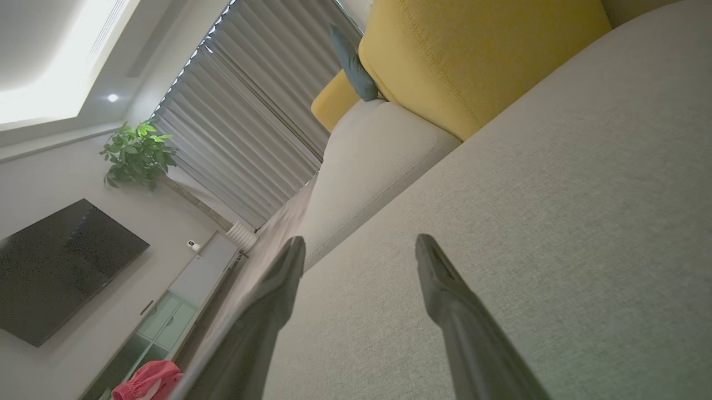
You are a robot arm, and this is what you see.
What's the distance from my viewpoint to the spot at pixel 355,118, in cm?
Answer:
191.7 cm.
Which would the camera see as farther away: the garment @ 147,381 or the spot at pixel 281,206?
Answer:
The spot at pixel 281,206.
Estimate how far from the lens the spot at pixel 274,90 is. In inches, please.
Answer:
141.5 in.
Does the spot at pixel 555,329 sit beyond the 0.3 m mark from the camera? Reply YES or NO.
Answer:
NO.
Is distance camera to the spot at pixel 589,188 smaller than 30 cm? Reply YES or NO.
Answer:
YES.
